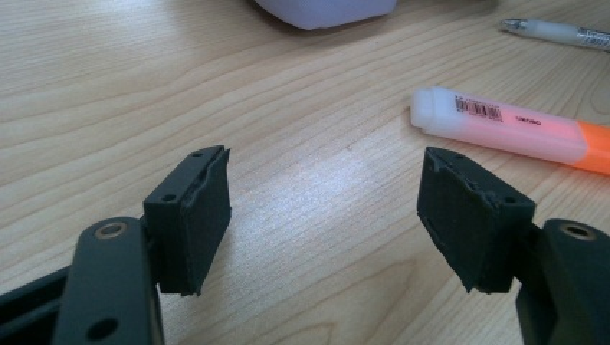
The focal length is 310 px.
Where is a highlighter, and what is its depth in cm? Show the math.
Position in the image: (453, 115)
Edge pixels: (507, 150), (517, 107)
Span in pixels = sqrt((517 - 507)**2 + (150 - 107)**2) = 44 px
Real span ~ 2.2 cm
Distance from the camera = focal length * real span / span in pixels = 310 * 2.2 / 44 = 15.5 cm
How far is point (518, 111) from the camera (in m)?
0.151
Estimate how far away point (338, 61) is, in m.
0.172
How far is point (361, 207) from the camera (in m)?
0.127
